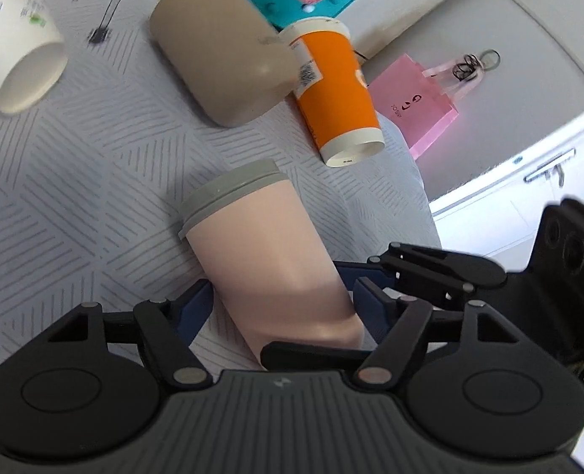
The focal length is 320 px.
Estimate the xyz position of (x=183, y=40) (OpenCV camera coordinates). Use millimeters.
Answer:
(-71, -128, 169)

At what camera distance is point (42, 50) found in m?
0.096

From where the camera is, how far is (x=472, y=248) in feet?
4.525

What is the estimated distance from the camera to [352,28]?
935 mm

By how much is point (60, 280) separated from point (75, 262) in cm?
1.2

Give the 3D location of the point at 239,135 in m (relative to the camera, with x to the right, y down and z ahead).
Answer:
(-0.040, -0.076, 0.227)

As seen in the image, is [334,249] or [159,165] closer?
[159,165]

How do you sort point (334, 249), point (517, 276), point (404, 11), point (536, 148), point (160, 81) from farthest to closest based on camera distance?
point (404, 11) > point (536, 148) > point (334, 249) > point (160, 81) > point (517, 276)

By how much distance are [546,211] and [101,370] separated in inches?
9.03

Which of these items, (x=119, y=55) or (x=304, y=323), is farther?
(x=119, y=55)

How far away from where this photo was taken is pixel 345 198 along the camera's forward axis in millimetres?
288

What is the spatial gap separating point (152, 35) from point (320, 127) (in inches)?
6.56

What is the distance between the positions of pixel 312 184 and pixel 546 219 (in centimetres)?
18.5

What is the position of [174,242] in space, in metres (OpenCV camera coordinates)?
(-0.065, 0.004, 0.165)

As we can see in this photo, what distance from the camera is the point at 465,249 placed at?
1.386m

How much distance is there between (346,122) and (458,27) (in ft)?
3.348

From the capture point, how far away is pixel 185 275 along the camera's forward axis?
0.162m

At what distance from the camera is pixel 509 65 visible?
2.272 feet

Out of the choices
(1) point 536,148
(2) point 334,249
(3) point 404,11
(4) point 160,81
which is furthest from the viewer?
(3) point 404,11

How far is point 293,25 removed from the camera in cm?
24.9

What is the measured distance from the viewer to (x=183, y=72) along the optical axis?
0.185m

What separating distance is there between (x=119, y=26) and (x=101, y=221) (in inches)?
6.52
